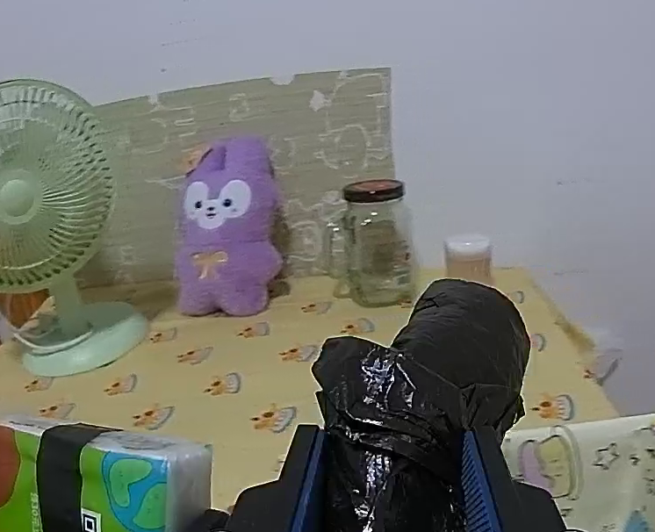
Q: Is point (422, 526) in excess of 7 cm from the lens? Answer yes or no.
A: yes
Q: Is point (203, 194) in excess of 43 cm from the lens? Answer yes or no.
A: yes
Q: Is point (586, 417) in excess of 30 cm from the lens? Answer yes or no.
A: yes
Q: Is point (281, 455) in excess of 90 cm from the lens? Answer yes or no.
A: no
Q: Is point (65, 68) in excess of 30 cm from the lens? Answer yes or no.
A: yes
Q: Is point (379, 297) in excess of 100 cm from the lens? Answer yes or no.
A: no
